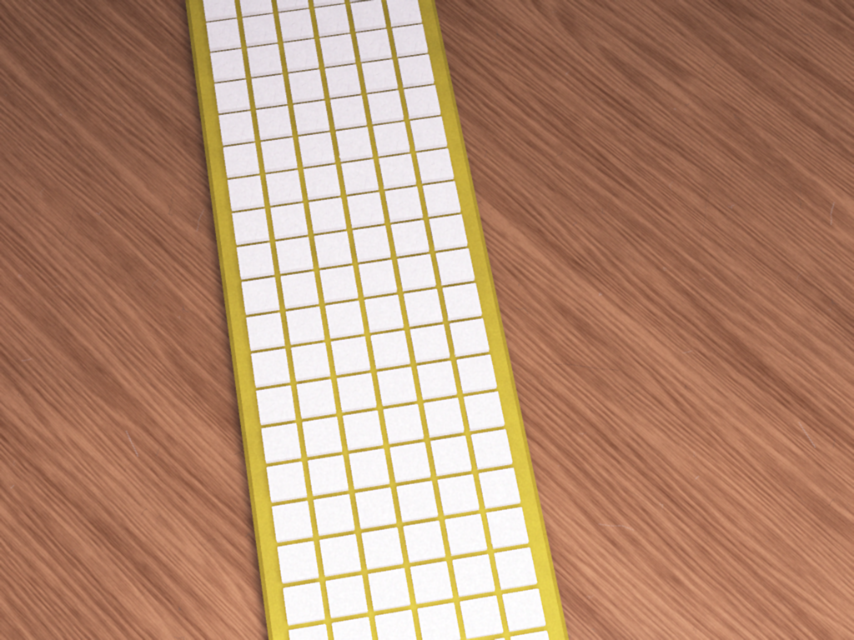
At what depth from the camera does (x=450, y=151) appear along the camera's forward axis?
2.542 ft

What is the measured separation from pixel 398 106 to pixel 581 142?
0.097m

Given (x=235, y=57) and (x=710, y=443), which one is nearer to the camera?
(x=710, y=443)

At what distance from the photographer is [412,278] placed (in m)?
0.742

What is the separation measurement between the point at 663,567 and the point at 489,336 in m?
0.135

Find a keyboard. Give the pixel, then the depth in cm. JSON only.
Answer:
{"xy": [365, 329], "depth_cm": 73.4}

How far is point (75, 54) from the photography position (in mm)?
812

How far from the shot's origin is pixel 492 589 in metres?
0.680

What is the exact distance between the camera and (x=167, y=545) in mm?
704

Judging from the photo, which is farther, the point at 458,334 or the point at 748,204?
the point at 748,204

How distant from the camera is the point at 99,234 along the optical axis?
2.523 ft

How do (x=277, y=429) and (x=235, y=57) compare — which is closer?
(x=277, y=429)

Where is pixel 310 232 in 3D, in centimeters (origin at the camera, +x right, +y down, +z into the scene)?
(-5.7, -4.3, 75.5)

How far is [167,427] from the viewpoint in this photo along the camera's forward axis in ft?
2.386

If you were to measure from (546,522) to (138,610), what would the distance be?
0.622 feet

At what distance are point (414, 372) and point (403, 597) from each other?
4.29 inches

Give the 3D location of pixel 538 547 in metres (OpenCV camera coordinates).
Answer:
(0.050, 0.102, 0.691)

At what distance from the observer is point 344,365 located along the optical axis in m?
0.723
